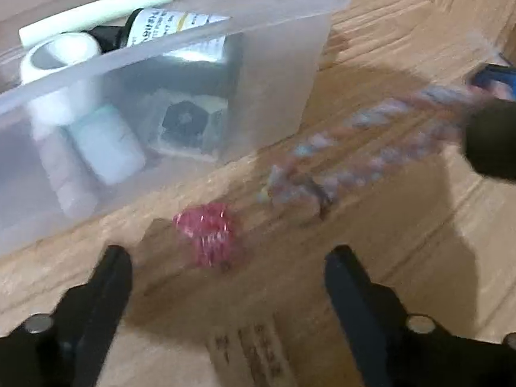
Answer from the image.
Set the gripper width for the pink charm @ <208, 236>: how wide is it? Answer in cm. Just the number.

2.2

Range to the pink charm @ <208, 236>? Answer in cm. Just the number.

14.1

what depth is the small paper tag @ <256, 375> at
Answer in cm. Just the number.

10.3

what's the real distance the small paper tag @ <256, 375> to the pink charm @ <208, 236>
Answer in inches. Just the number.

2.3

